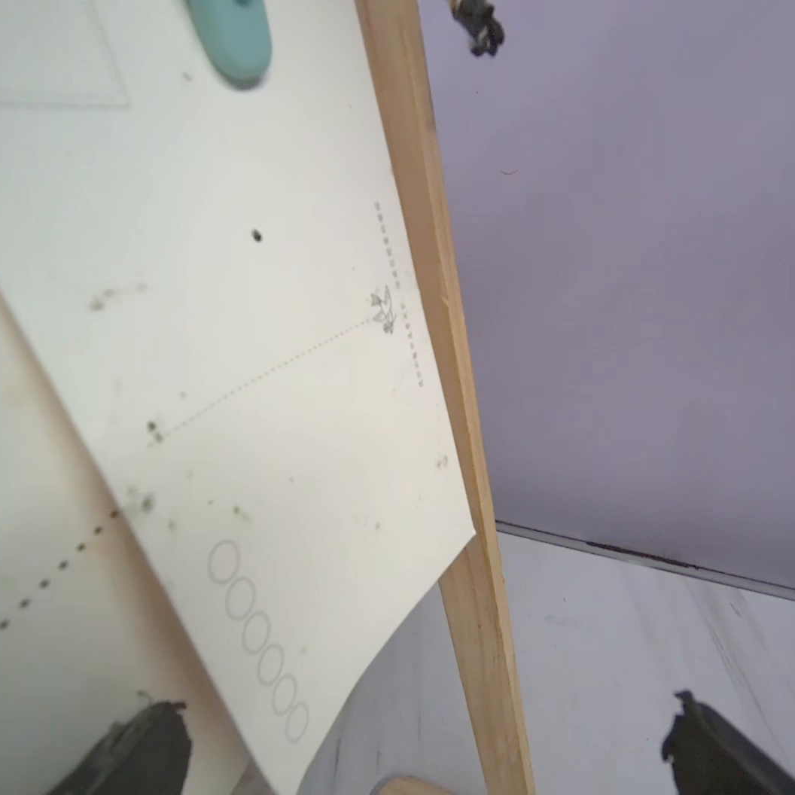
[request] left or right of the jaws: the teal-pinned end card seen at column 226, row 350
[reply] To bring the tool in line with the teal-pinned end card seen at column 226, row 350, nudge it left.
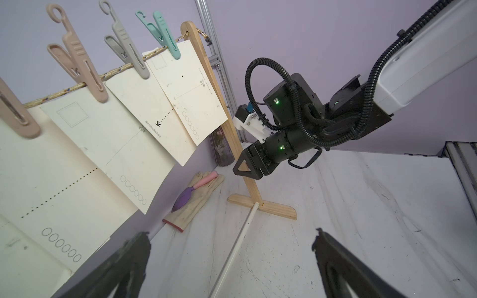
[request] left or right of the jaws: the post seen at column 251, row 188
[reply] To bring the tool in line with the post seen at column 251, row 188, nudge it right.
